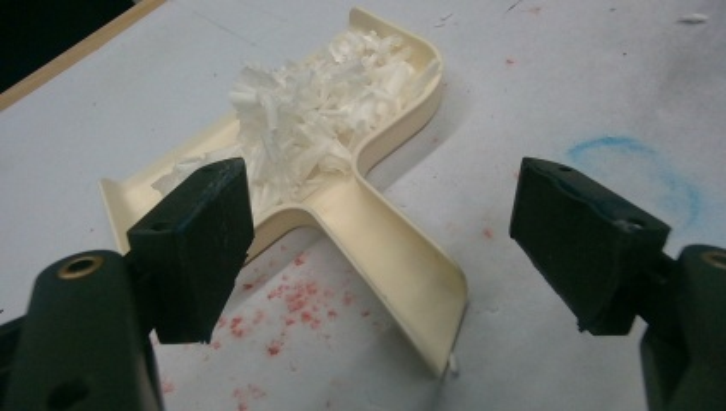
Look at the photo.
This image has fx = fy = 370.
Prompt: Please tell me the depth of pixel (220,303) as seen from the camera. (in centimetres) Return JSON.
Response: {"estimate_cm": 8.6}

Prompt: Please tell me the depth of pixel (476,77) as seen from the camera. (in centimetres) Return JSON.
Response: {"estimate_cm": 18.8}

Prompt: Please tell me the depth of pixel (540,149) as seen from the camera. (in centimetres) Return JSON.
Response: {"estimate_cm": 15.7}

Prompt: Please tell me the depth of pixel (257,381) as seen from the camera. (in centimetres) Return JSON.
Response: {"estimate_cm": 13.5}

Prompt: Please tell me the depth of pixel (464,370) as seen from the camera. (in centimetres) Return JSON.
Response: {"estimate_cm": 12.0}

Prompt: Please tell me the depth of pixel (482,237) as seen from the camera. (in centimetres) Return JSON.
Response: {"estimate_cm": 14.3}

